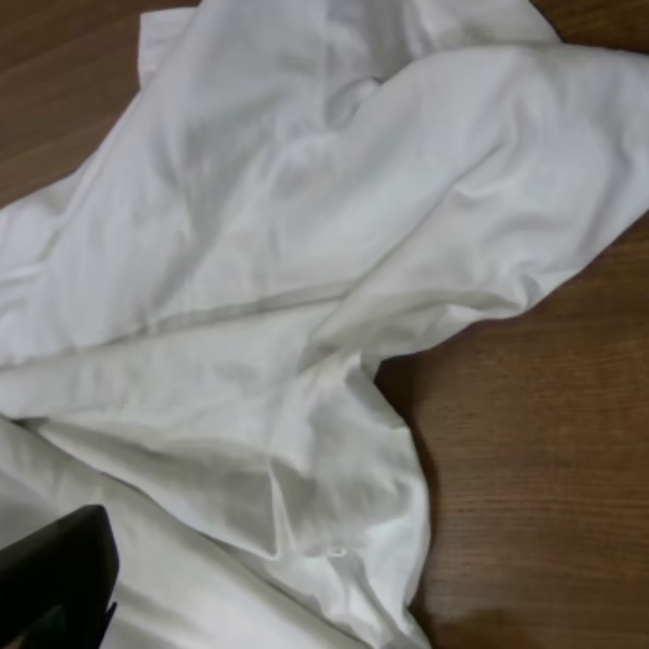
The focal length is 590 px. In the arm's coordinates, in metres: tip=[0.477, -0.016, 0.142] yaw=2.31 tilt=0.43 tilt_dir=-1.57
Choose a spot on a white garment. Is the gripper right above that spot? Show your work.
White garment: at (363, 172)
Spot straight below the gripper: (528, 358)
Gap right in the image ≈ -0.073 m
Gap up in the image ≈ 0.076 m
Image right, in the arm's axes = (cos(yaw), sin(yaw)) = (cos(2.31), sin(2.31)) = (-0.674, 0.739)
Image up, in the arm's axes = (-sin(yaw), cos(yaw)) = (-0.739, -0.674)
Move = gap right × image right + gap up × image up = -0.073 × (-0.674, 0.739) + 0.076 × (-0.739, -0.674) = (-0.007, -0.105) m
New position = tip + move = (0.477, -0.016) + (-0.007, -0.105) = (0.470, -0.121) m
Distance to move = √((-0.007)² + (-0.105)²) = 0.105 m
Lined up (within 0.02 m)? 0.105 ≥ 0.02, so no
